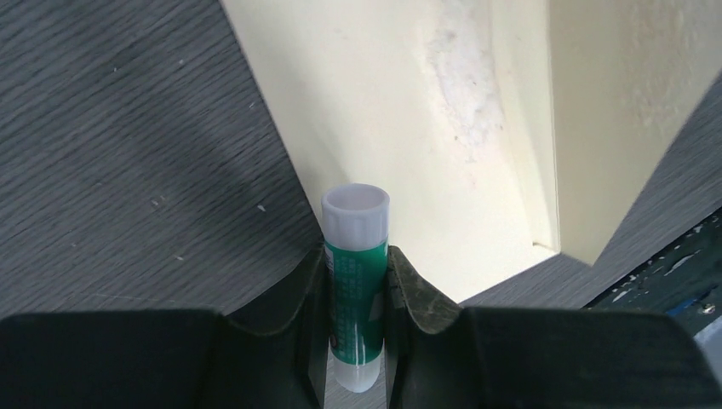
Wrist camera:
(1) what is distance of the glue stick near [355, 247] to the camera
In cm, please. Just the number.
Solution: 10.2
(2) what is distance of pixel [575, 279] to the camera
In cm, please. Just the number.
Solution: 21.2
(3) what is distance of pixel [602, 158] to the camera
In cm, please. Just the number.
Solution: 17.9
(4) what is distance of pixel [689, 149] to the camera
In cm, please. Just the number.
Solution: 19.8
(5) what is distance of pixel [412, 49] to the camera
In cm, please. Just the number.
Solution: 12.8
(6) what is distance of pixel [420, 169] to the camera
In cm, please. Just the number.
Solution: 14.9
